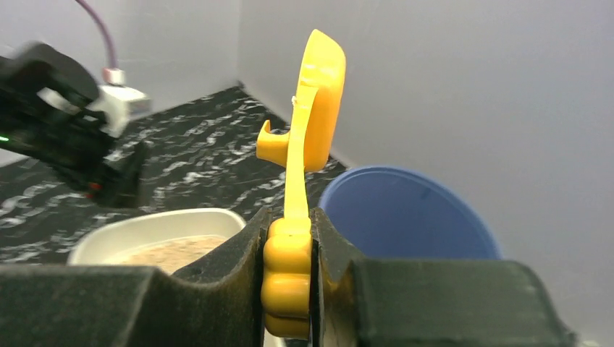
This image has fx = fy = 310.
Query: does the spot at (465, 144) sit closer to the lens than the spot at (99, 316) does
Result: No.
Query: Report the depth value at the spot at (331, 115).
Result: 8.0 inches.
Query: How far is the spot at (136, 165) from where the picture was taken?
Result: 16.6 inches.
